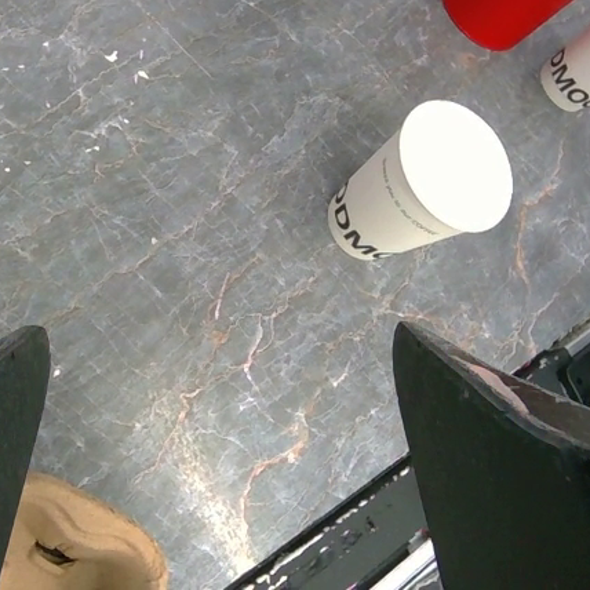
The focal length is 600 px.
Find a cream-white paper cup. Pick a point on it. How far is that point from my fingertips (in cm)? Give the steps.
Where the fingertips would meet: at (218, 335), depth: about 14.9 cm
Cream-white paper cup: at (425, 193), depth: about 35.6 cm
Forward = object depth - fingertip depth = 35.6 - 14.9 = 20.7 cm
Right of the fingertips: about 12.1 cm
Down from the fingertips: about -5.9 cm
Straight-line distance = sqrt(forward^2 + right^2 + down^2) = sqrt(20.7^2 + 12.1^2 + (-5.9)^2) = 24.7 cm
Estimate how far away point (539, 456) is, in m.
0.079
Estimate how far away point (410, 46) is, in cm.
55.3
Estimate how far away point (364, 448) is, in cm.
41.6
